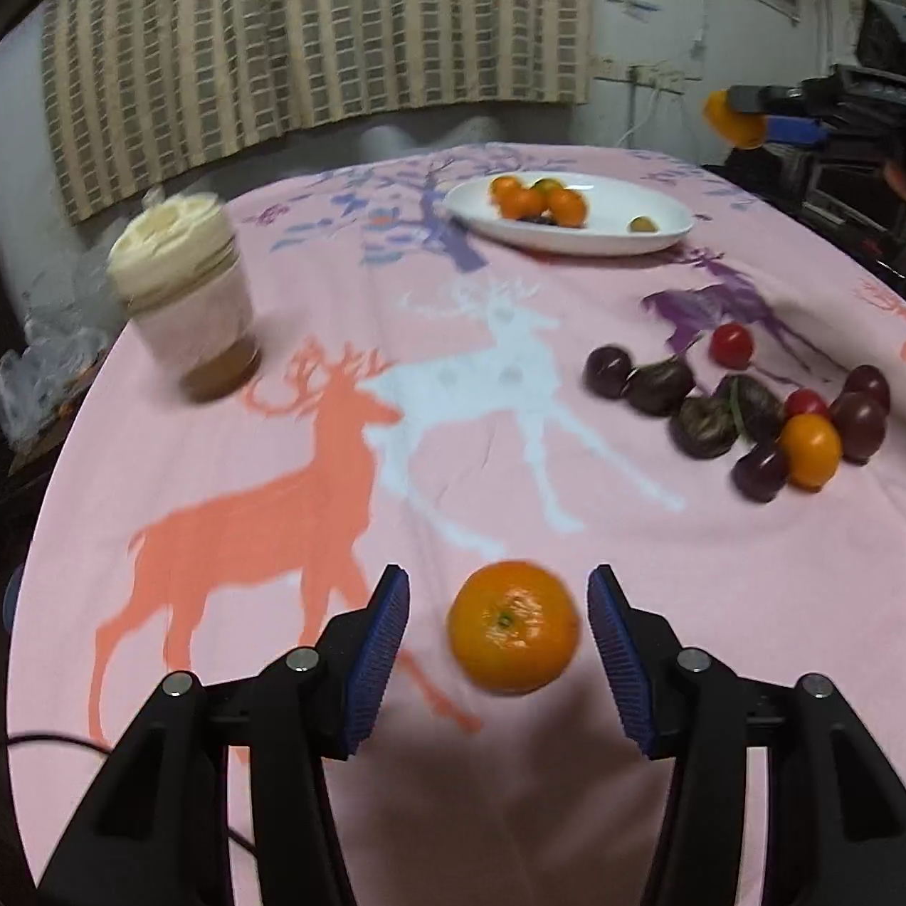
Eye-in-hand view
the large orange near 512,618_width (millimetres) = 42
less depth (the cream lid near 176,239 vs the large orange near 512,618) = large orange
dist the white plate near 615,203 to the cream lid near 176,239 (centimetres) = 46.1
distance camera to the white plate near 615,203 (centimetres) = 44.0
